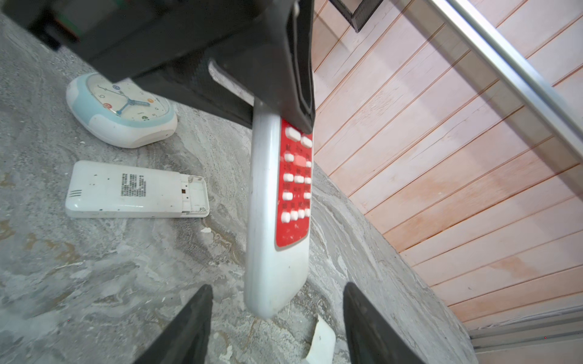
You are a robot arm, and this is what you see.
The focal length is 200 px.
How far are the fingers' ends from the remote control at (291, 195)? Roughly 0.044 m
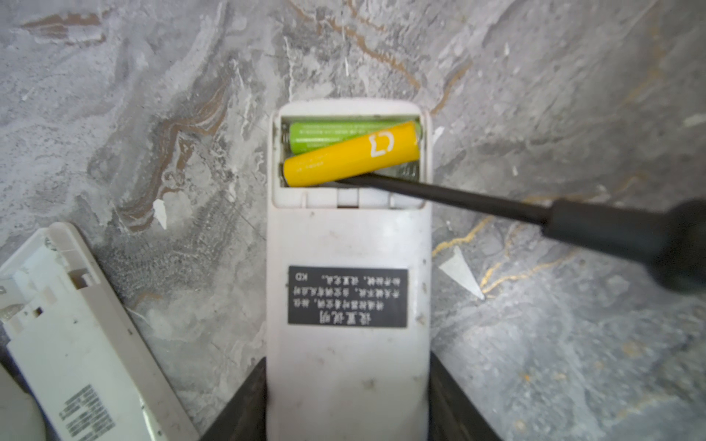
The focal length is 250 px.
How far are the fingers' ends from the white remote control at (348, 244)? Roughly 0.049 m
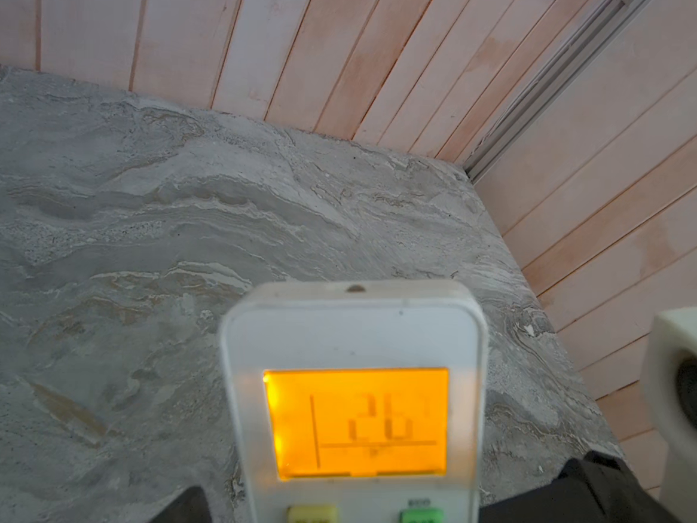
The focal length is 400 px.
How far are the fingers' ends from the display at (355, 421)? Roughly 0.029 m
